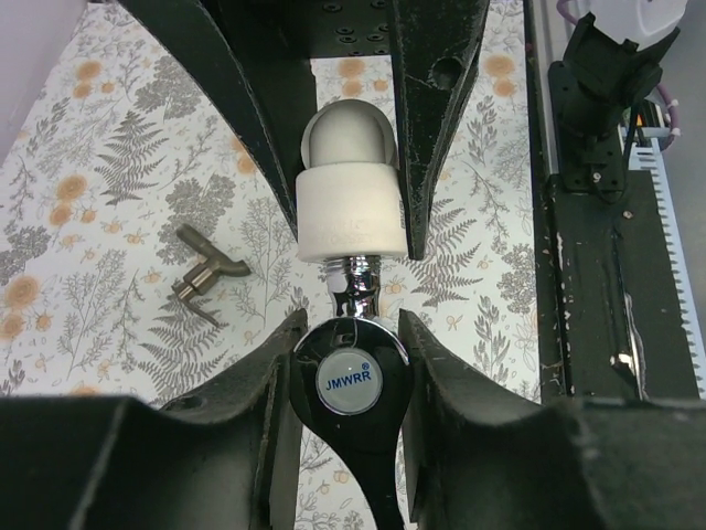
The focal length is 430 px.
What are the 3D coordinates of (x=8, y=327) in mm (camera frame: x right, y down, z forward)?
(-406, 71, 494)

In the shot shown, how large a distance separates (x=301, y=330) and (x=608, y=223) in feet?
1.50

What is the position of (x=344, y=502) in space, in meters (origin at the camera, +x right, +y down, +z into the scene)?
(-0.014, 0.217, 0.394)

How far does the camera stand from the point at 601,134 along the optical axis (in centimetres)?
50.1

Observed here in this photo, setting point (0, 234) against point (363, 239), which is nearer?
point (363, 239)

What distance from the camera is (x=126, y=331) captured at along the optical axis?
479 millimetres

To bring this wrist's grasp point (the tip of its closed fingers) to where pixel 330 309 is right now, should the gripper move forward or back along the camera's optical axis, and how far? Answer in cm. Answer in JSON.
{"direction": "forward", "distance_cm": 31.9}

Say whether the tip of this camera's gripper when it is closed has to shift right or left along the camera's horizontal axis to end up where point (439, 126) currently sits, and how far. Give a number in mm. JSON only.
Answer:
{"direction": "right", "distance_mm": 25}

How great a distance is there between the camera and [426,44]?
103mm

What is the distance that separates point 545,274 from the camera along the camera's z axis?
1.534 ft

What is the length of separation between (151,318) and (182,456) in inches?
19.12

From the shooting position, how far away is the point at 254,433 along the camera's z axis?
7.1cm

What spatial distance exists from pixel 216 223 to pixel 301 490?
1.025 feet

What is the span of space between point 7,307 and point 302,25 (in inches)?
21.72

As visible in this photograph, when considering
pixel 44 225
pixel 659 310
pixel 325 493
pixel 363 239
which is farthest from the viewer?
pixel 44 225

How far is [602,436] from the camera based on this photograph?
33 millimetres

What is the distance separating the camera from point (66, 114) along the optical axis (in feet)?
2.04

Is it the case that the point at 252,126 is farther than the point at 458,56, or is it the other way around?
the point at 252,126

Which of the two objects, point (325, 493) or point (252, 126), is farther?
point (325, 493)

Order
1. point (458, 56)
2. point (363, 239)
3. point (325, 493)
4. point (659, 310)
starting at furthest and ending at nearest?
point (659, 310), point (325, 493), point (363, 239), point (458, 56)

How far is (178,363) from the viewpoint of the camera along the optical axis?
1.508 ft

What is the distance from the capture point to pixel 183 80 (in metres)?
0.63

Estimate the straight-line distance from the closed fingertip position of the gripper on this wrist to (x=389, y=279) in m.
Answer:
0.33

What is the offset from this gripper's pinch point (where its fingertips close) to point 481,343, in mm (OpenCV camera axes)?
(126, 60, 291)

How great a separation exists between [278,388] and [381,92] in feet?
1.83

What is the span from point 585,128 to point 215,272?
0.46m

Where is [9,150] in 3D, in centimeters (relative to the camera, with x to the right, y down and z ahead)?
(-49.4, -16.3, 60.3)
